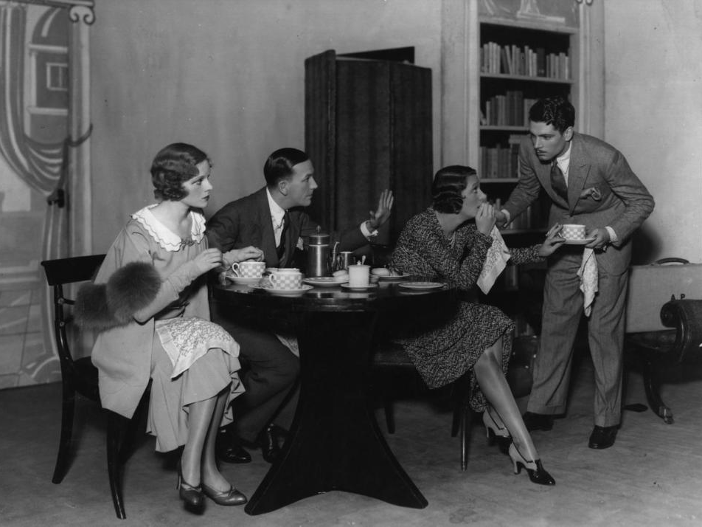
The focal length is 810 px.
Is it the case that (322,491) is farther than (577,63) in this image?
No

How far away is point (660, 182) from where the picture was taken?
5550 mm

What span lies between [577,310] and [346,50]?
101 inches

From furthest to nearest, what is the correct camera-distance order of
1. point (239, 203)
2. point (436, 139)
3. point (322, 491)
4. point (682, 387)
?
point (436, 139) > point (682, 387) > point (239, 203) > point (322, 491)

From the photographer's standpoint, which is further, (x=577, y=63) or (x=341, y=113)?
(x=577, y=63)

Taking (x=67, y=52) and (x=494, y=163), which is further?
(x=494, y=163)

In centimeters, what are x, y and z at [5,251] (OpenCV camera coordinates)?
(-194, -7, 453)

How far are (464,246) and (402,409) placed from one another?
107 centimetres

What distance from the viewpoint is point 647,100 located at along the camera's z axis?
18.3 ft

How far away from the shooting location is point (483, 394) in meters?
3.15

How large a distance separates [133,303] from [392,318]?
1.11m

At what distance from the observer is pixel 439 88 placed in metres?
5.31

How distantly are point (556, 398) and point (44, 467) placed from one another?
2.23 meters

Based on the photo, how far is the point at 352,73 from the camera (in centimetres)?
473

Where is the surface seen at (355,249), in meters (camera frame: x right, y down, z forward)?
(0.02, -0.07, 3.67)

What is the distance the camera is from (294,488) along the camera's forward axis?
9.09 feet

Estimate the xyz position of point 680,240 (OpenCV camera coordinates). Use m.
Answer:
(2.25, -0.15, 5.51)

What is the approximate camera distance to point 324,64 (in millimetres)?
4754

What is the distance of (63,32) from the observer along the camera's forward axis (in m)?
4.56

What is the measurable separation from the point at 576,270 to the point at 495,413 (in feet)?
2.46

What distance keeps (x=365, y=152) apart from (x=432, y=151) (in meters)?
0.50

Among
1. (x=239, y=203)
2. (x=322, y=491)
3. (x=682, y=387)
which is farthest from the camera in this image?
(x=682, y=387)

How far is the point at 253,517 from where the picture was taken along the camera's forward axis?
2669 mm
